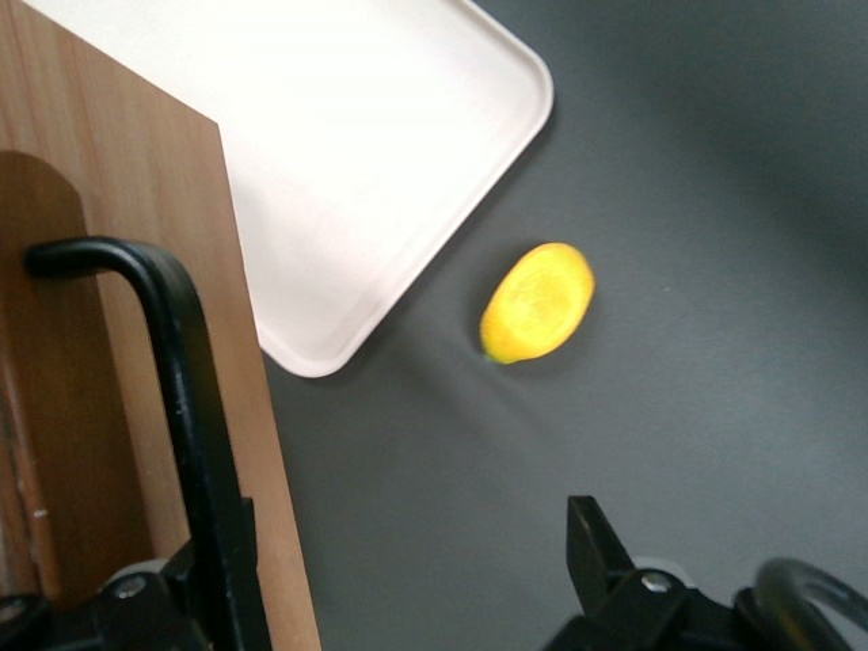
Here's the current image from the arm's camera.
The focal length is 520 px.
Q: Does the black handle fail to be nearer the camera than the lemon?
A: No.
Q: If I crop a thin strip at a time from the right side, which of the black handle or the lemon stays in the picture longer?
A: The black handle.
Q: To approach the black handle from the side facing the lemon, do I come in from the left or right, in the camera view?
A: Right.
